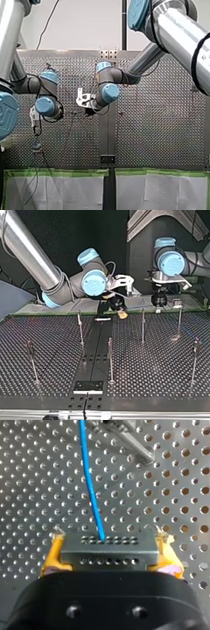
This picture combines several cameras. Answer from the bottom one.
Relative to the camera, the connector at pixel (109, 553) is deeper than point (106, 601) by 4cm.
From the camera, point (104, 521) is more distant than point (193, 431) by 4cm.
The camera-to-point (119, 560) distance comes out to 11cm.
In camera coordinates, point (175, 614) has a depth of 7cm.
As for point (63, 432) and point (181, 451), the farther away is point (63, 432).
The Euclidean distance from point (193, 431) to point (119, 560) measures 22cm.
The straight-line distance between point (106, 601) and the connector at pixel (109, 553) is 4cm.
